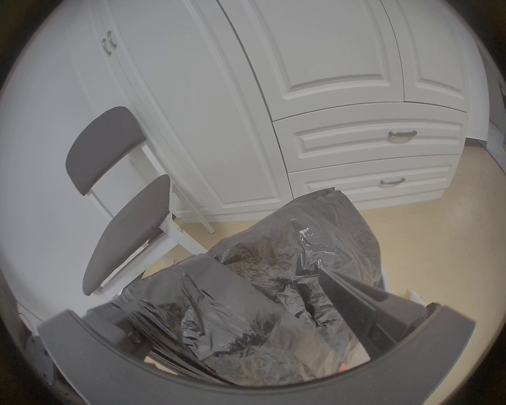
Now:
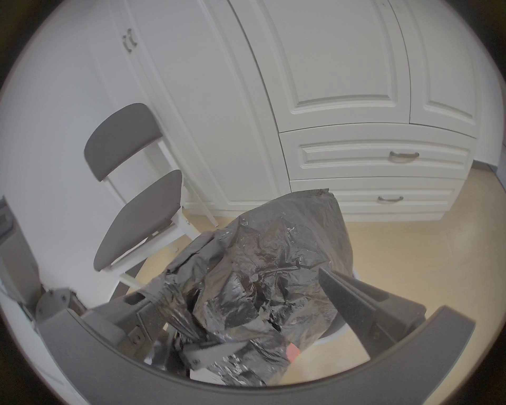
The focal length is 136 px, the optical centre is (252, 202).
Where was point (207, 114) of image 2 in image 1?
[193, 110]
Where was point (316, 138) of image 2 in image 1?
[313, 123]
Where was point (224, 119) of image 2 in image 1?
[211, 112]
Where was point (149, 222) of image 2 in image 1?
[136, 234]
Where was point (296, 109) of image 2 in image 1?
[289, 93]
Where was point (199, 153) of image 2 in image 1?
[186, 154]
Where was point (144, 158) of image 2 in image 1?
[128, 166]
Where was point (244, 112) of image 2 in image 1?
[233, 103]
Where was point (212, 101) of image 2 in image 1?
[197, 94]
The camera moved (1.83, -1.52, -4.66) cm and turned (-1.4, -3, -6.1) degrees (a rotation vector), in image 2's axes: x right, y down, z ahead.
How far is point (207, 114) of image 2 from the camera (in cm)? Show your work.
In image 1: (193, 110)
Lens distortion: too large to triangulate
Depth ≈ 40.4 cm
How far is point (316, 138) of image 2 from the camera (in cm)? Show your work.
In image 1: (313, 123)
Lens distortion: too large to triangulate
Depth ≈ 35.8 cm
